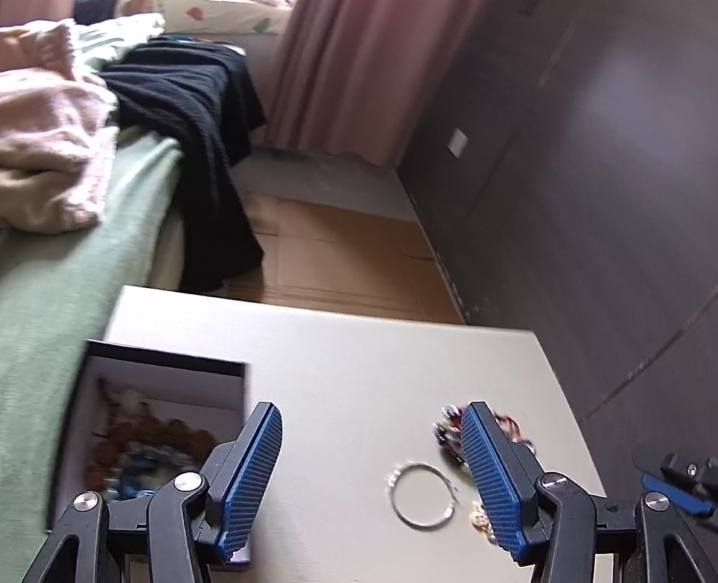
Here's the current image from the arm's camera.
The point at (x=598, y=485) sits 27.0 cm from the camera.
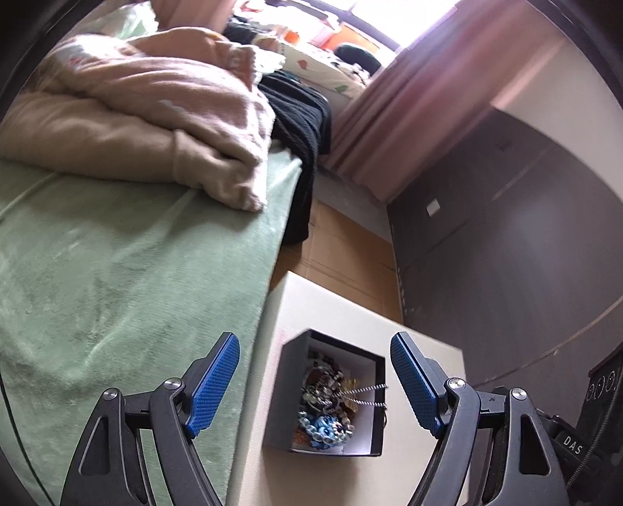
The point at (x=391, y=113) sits 115.7 cm from the camera.
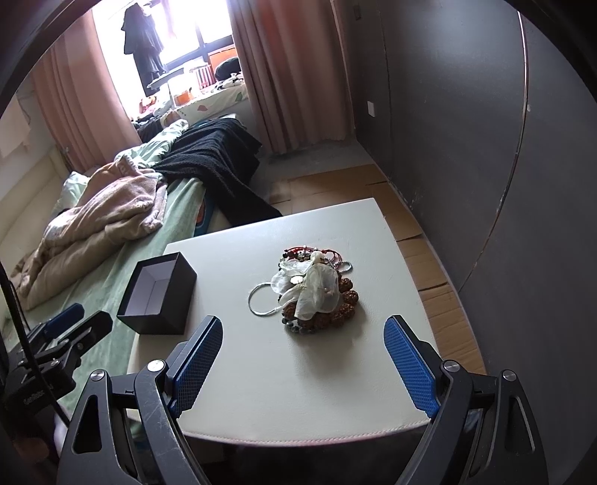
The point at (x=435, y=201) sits 73.4 cm from the camera.
